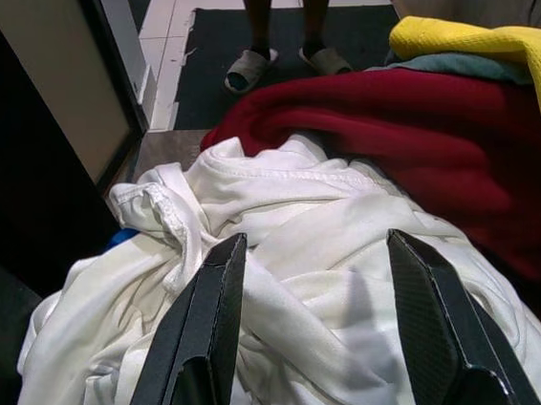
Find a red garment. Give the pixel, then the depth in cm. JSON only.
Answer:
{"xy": [418, 140], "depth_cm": 17.9}

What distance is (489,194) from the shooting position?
17.6cm

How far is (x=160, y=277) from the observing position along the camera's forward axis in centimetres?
19.2

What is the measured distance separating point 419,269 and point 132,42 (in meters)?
1.124

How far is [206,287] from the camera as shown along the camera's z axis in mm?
85

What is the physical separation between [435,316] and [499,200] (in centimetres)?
12.1

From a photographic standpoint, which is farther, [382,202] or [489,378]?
[382,202]

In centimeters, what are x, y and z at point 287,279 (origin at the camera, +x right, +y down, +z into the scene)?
(0.6, 2.9, 14.8)

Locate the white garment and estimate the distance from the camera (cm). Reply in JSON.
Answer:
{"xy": [341, 255], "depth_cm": 15.0}

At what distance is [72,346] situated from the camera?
17.6 centimetres

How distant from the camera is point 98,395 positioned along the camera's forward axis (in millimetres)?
167

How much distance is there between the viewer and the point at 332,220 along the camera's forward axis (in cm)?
16.1

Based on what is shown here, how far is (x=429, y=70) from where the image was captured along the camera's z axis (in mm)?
175

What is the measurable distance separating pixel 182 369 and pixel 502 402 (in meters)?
0.053

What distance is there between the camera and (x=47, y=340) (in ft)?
0.576

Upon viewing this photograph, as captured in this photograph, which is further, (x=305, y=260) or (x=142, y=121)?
(x=142, y=121)

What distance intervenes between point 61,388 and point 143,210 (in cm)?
8.8

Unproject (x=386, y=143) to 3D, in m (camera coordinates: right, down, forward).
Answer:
(0.055, -0.028, 0.184)

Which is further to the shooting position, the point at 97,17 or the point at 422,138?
the point at 97,17
